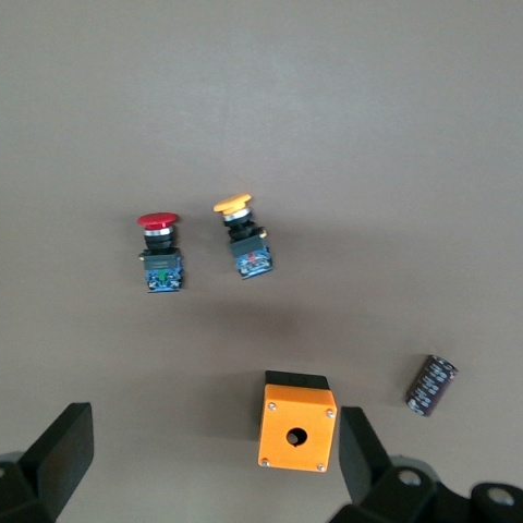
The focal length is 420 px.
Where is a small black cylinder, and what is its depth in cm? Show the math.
Position in the image: (430, 385)
Edges: (413, 409), (444, 360)
Size in the image = √((444 - 413)² + (409 - 360)²) = 58 px
Actual size ≈ 6.5 cm
Distance = focal length × actual size / size in the image = 420 × 6.5 / 58 = 47.1 cm
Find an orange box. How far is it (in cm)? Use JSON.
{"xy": [296, 437], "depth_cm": 43.6}
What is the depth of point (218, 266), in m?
0.45
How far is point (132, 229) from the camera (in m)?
0.45
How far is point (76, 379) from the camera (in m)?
0.49
